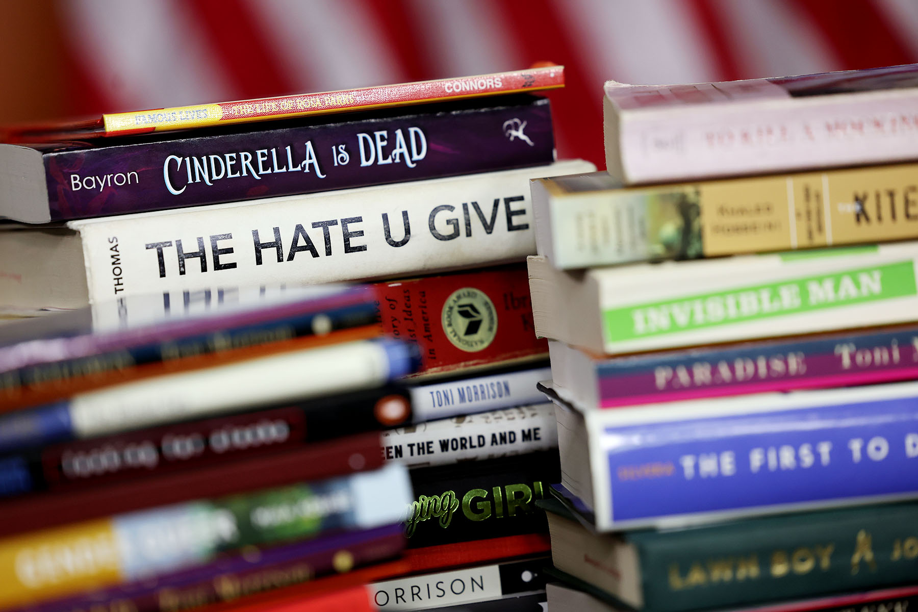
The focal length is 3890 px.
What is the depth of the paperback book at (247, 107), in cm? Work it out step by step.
Endpoints: (0, 139), (562, 75)
True span ~ 19.6 cm
Apparent span = sqrt((562 - 0)**2 + (139 - 75)**2) = 566 px
Depth = focal length * true span / apparent span = 3890 * 19.6 / 566 = 134.7 cm
